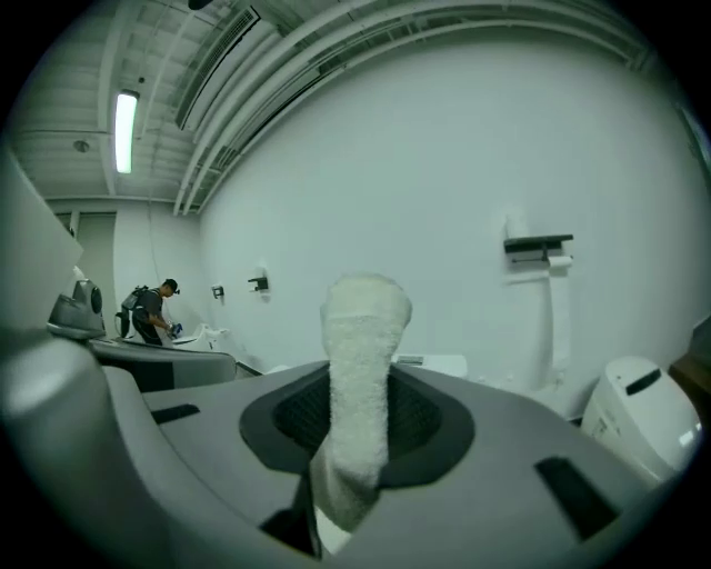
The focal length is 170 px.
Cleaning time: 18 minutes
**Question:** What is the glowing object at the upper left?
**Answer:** A ceiling light

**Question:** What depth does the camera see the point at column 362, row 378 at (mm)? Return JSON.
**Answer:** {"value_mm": 79}

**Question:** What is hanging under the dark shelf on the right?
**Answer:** A roll of white paper is hanging under the dark shelf.

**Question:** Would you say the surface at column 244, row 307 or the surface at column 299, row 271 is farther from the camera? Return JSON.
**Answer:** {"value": "surface at column 244, row 307"}

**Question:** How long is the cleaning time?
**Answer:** 18 minutes

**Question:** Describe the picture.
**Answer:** A fisheye view of a pale-walled room with exposed ceiling pipes, a fuzzy white object on a grey device in front, and a person bending over in the background.

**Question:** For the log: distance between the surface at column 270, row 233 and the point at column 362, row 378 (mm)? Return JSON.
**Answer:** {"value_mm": 1428}

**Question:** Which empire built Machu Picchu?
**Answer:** The Inca Empire built Machu Picchu.

